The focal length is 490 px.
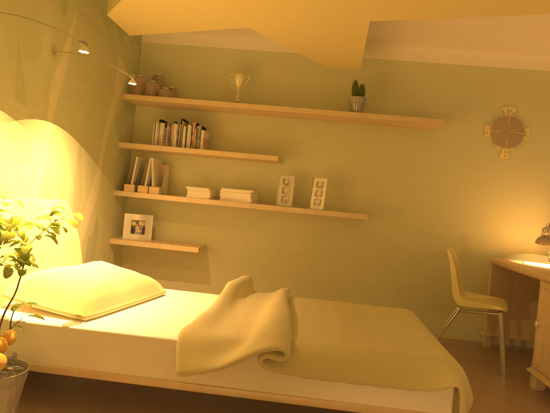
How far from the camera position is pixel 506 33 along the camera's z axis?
3609mm

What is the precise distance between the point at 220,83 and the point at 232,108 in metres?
0.41

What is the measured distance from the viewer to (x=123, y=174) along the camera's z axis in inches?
167

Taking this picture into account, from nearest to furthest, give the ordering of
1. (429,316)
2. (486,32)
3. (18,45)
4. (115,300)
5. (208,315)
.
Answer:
(208,315)
(115,300)
(18,45)
(486,32)
(429,316)

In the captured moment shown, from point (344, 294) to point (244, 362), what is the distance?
2255 mm

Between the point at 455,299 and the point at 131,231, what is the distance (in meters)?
2.61

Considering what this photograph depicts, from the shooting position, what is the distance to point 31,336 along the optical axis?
217 cm

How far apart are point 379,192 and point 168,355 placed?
259 centimetres

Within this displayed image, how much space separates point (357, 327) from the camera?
8.05ft

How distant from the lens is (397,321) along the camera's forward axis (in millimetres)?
2673

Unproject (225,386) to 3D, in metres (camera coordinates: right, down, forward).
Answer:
(-0.21, 0.76, 2.10)

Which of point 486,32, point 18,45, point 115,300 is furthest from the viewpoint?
point 486,32

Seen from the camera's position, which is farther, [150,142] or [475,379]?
[150,142]

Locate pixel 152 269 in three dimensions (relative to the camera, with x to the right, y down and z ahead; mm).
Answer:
(-1087, 553, 4368)

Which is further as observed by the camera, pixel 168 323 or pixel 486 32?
pixel 486 32

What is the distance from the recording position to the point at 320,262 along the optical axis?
4239 mm

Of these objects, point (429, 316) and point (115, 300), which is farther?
point (429, 316)

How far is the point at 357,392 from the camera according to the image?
205 centimetres

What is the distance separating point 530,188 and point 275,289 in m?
2.30

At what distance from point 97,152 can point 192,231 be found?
3.53 ft

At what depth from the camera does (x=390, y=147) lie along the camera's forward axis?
419 cm

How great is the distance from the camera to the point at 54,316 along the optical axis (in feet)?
7.52

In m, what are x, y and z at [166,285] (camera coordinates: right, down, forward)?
(-0.96, 0.69, 4.36)
